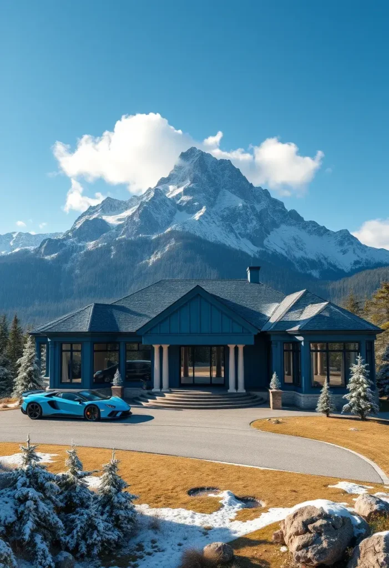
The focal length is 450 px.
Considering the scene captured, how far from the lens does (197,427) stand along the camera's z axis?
56.9 ft

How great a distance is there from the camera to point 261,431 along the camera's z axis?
648 inches

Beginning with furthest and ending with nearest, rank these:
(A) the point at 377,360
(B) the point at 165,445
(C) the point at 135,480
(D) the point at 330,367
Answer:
(A) the point at 377,360 → (D) the point at 330,367 → (B) the point at 165,445 → (C) the point at 135,480

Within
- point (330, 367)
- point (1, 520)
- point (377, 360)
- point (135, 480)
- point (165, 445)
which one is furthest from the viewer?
point (377, 360)

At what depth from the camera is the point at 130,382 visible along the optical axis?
85.0 ft

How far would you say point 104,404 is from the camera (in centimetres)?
1872

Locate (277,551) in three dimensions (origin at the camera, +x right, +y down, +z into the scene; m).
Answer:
(1.26, 4.09, 6.80)

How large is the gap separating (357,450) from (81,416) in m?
10.9

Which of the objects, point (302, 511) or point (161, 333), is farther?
point (161, 333)

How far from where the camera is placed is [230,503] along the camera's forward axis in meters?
8.78

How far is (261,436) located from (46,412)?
30.6 ft

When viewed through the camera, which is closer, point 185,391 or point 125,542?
point 125,542

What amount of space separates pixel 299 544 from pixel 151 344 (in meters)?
18.7

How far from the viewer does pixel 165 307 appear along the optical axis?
28719 millimetres

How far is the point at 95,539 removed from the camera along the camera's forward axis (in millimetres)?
6891

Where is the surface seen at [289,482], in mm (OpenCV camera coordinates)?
(2141, 4488, 10055)

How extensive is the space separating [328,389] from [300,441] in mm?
6405

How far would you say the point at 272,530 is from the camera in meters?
7.54

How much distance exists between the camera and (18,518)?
6582 mm

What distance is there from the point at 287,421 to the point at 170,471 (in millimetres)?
8800

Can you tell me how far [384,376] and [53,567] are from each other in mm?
23155

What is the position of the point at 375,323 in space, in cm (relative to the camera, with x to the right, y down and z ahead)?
(1478, 320, 3641)

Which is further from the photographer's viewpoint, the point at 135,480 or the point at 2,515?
the point at 135,480
